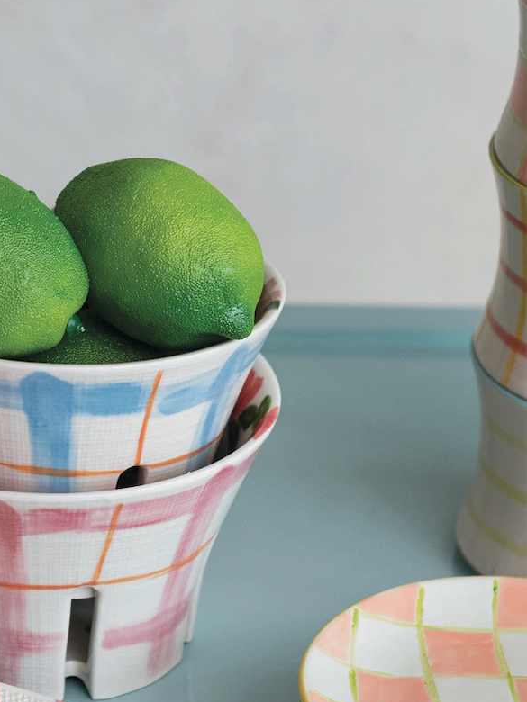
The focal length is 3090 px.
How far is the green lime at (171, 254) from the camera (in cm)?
76.2
